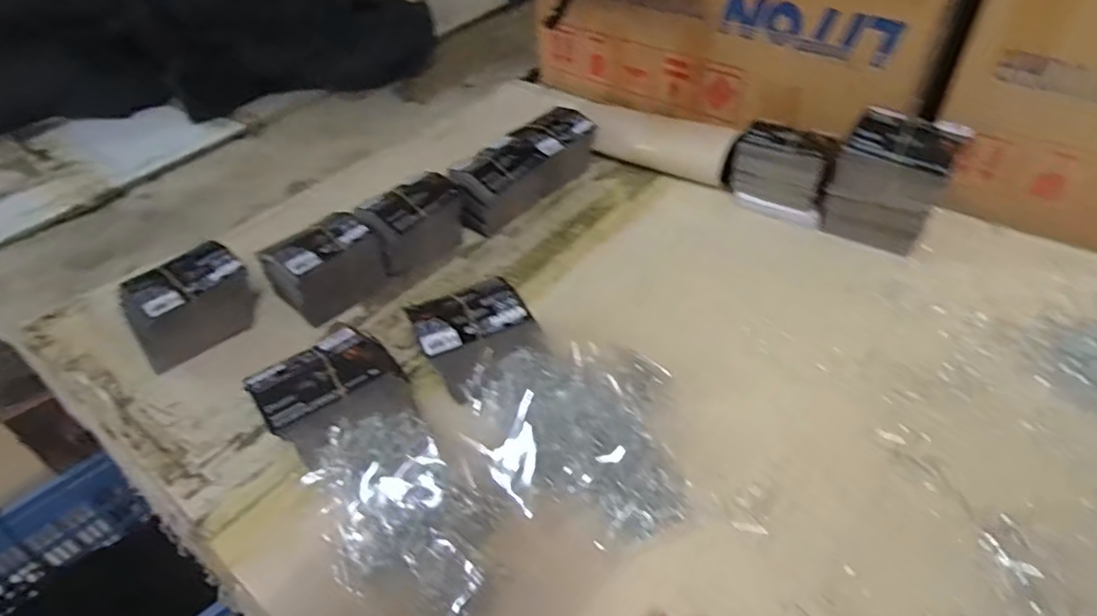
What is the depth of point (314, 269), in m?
0.639
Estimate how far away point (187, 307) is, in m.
0.611
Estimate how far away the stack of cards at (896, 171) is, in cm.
67.8
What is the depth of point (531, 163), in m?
0.767
